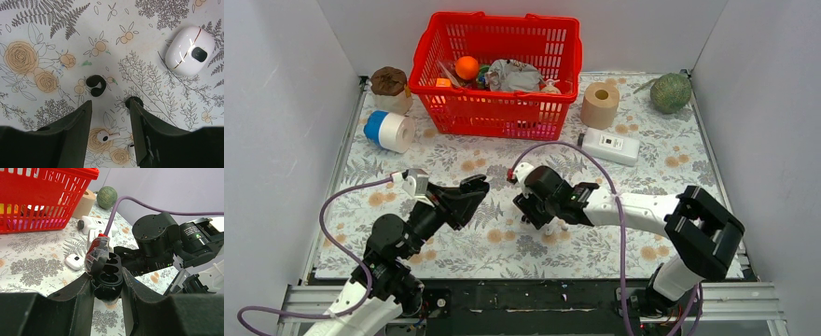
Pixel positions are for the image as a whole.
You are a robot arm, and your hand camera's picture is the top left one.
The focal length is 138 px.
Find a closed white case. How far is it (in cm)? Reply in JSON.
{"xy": [190, 51], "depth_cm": 14.8}
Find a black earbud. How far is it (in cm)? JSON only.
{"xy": [94, 84], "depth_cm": 17.4}
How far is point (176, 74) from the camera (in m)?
0.177
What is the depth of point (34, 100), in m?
0.179
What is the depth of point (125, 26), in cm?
16.3
